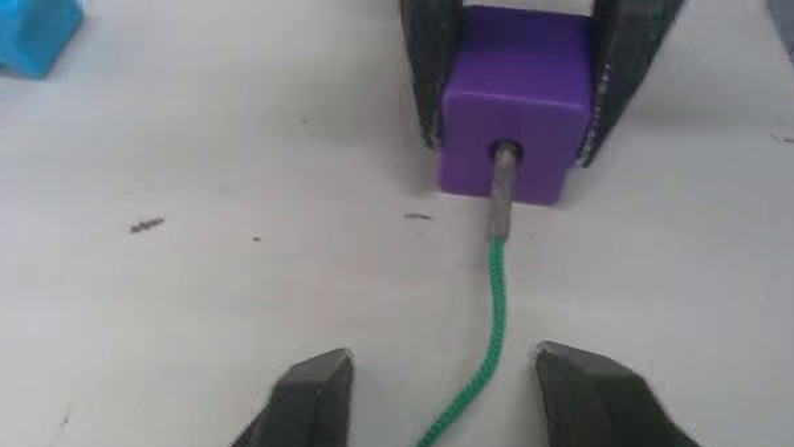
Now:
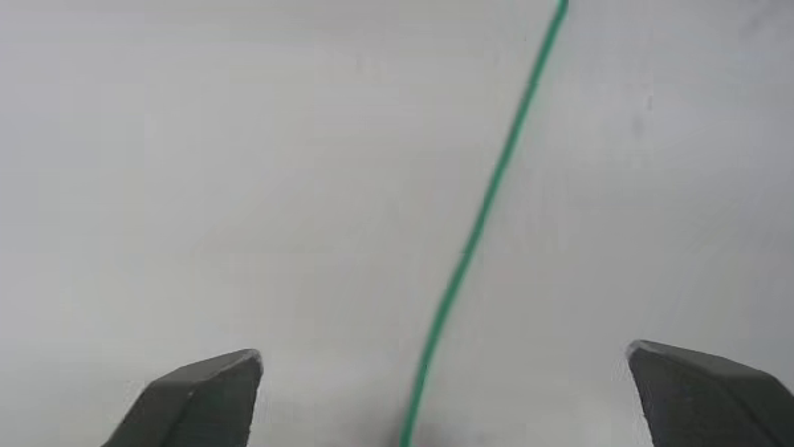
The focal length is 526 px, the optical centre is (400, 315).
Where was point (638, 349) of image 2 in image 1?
on the gripper
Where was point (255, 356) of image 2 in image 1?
on the gripper
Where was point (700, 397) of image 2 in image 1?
on the gripper
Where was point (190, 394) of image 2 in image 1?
on the gripper
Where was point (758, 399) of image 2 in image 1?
on the gripper
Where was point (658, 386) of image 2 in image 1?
on the gripper
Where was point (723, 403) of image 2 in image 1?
on the gripper
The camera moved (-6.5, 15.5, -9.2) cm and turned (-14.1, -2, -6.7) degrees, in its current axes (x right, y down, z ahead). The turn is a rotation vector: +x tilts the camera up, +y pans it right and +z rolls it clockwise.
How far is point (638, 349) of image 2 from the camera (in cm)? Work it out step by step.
In image 1: it moves with the camera, so can't triangulate
Depth ~ 9.8 cm
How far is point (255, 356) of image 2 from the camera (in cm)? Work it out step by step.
In image 1: it moves with the camera, so can't triangulate
Depth ~ 9.9 cm
